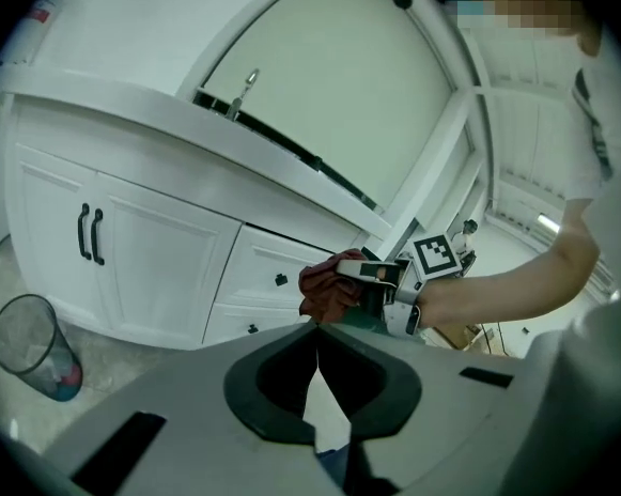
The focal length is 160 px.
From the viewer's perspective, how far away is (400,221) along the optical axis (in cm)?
125.1

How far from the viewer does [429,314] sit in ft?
0.617

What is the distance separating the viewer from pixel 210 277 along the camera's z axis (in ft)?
1.057

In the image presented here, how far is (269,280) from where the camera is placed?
39.6 centimetres

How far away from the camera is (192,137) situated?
15.9 centimetres

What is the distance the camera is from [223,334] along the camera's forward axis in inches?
16.87

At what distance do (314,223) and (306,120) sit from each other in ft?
2.452

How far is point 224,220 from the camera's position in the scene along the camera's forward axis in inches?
10.91

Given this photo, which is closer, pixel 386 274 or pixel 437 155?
pixel 386 274

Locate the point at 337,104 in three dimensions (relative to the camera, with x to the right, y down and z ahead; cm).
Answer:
(15.2, -83.2, 74.0)

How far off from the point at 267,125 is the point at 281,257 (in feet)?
2.423

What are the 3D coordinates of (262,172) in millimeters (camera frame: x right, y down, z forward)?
(-72, -113, 224)

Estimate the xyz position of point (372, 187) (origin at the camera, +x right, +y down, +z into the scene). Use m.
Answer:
(0.473, -0.463, 1.144)

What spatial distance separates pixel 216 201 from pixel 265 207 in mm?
90

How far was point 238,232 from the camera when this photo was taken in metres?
0.300

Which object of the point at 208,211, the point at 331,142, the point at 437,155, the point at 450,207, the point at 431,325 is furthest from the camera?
the point at 450,207

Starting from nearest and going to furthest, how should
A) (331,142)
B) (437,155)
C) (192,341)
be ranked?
(192,341) → (331,142) → (437,155)

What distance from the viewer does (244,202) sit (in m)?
0.275

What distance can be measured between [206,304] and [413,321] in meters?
0.435

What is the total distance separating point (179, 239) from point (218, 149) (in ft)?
0.609

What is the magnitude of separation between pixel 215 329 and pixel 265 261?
0.907ft

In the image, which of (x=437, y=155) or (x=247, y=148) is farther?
(x=437, y=155)

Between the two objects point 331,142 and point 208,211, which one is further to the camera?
point 331,142
